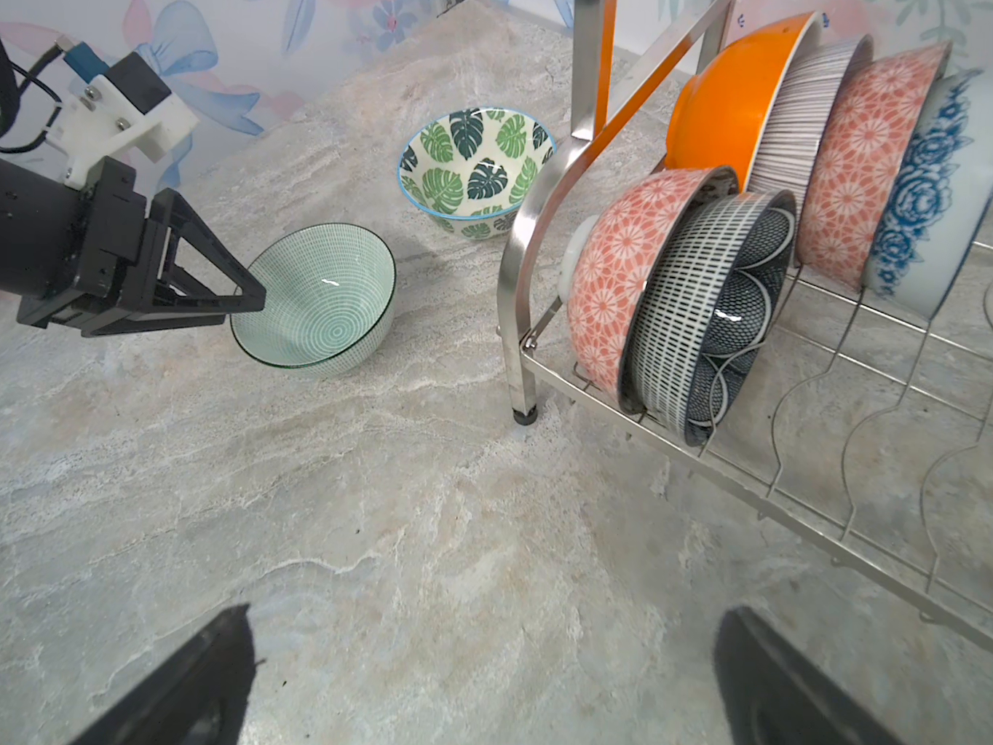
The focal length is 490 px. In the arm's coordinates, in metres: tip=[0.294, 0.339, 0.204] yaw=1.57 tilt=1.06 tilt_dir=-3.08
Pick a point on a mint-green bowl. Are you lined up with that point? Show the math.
Mint-green bowl: at (317, 296)
Spot straight below the gripper: (521, 678)
Gap right in the image ≈ -0.145 m
Gap up in the image ≈ 0.237 m
Image right, in the arm's axes = (cos(yaw), sin(yaw)) = (cos(1.57), sin(1.57)) = (0.001, 1.000)
Image up, in the arm's axes = (-sin(yaw), cos(yaw)) = (-1.000, 0.001)
Move = gap right * image right + gap up * image up = -0.145 * (0.001, 1.000) + 0.237 * (-1.000, 0.001) = (-0.237, -0.145) m
New position = tip + move = (0.294, 0.339) + (-0.237, -0.145) = (0.057, 0.194) m
Distance to move = sqrt((-0.237)^2 + (-0.145)^2) = 0.278 m
Lined up (within 0.02 m)? 0.278 >= 0.02, so no
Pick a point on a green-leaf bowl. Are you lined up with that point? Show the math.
Green-leaf bowl: at (475, 170)
Spot straight below the gripper: (521, 678)
Gap right in the image ≈ -0.022 m
Gap up in the image ≈ 0.355 m
Image right, in the arm's axes = (cos(yaw), sin(yaw)) = (cos(1.57), sin(1.57)) = (0.001, 1.000)
Image up, in the arm's axes = (-sin(yaw), cos(yaw)) = (-1.000, 0.001)
Move = gap right * image right + gap up * image up = -0.022 * (0.001, 1.000) + 0.355 * (-1.000, 0.001) = (-0.355, -0.022) m
New position = tip + move = (0.294, 0.339) + (-0.355, -0.022) = (-0.061, 0.317) m
Distance to move = sqrt((-0.355)^2 + (-0.022)^2) = 0.356 m
Lined up (within 0.02 m)? 0.356 >= 0.02, so no
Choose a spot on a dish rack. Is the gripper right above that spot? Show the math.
Dish rack: at (587, 68)
Spot straight below the gripper: (521, 678)
Gap right in the image ≈ 0.044 m
Gap up in the image ≈ 0.189 m
Image right, in the arm's axes = (cos(yaw), sin(yaw)) = (cos(1.57), sin(1.57)) = (0.001, 1.000)
Image up, in the arm's axes = (-sin(yaw), cos(yaw)) = (-1.000, 0.001)
Move = gap right * image right + gap up * image up = 0.044 * (0.001, 1.000) + 0.189 * (-1.000, 0.001) = (-0.189, 0.044) m
New position = tip + move = (0.294, 0.339) + (-0.189, 0.044) = (0.105, 0.383) m
Distance to move = sqrt((-0.189)^2 + 0.044^2) = 0.194 m
Lined up (within 0.02 m)? 0.194 >= 0.02, so no
